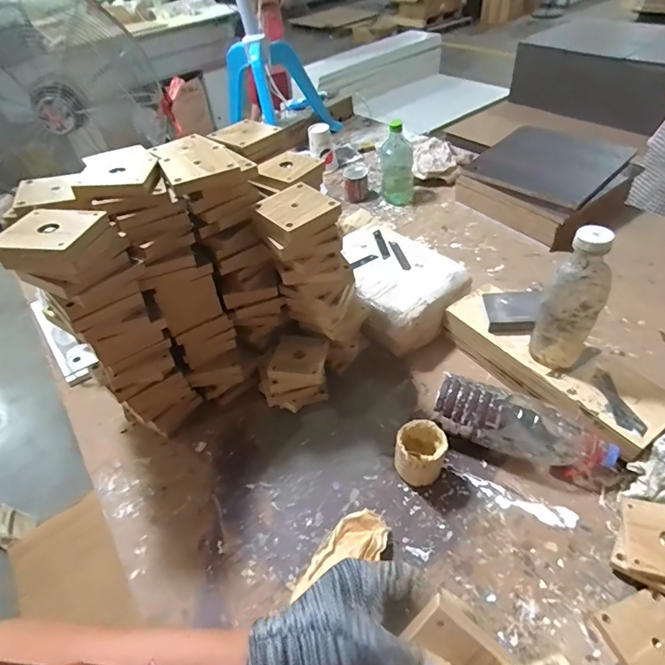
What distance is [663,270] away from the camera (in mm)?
839

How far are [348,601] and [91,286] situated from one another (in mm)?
381

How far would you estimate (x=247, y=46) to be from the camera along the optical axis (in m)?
1.131

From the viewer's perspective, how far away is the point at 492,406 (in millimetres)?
593

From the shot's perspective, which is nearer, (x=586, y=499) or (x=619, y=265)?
(x=586, y=499)

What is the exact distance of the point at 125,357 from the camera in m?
0.539

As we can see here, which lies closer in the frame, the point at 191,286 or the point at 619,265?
the point at 191,286

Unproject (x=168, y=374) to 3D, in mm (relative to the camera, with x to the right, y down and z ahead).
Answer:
(-227, 58, 582)

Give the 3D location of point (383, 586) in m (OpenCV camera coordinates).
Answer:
(0.036, 0.181, 0.305)

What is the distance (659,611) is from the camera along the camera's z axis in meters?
0.477

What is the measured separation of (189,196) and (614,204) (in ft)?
2.981

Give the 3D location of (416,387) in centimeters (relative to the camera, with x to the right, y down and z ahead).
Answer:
(14.3, 9.3, 72.4)

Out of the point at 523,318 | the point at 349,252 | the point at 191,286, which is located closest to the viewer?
the point at 191,286

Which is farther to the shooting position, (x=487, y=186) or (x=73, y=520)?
(x=73, y=520)

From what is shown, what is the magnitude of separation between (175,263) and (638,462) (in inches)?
25.55

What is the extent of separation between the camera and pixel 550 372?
63.8 centimetres

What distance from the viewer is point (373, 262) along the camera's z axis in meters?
0.815

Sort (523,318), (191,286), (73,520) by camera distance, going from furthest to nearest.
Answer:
(73,520), (523,318), (191,286)

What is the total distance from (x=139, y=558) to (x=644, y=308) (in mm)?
921

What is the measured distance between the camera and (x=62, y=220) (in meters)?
0.430

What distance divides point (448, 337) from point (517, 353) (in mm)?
136

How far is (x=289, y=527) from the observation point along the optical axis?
0.564m

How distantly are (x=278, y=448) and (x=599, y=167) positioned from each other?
0.999 meters
